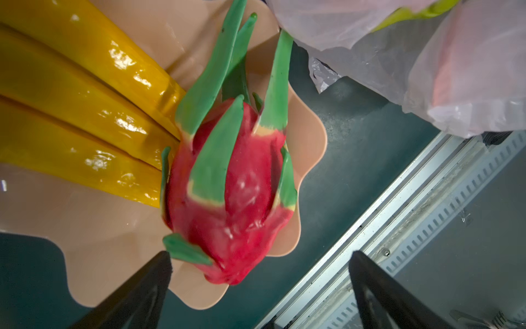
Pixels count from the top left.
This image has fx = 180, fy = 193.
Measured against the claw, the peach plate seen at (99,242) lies left.
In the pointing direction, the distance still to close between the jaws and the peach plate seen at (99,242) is 0.055 m.
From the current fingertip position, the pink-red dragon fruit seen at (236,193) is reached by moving 0.014 m left, 0.025 m up and 0.024 m forward.
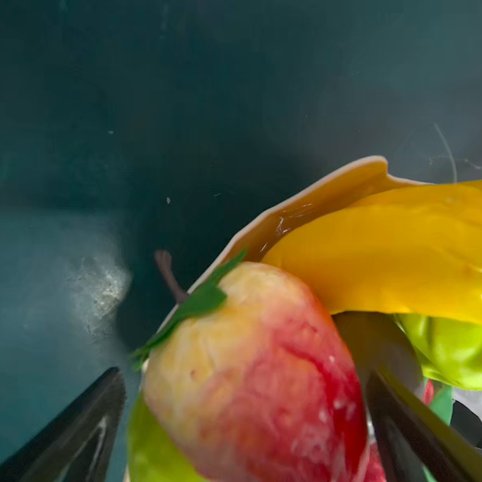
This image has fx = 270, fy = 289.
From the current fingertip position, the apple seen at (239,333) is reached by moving 0.002 m left, 0.035 m up and 0.010 m back.
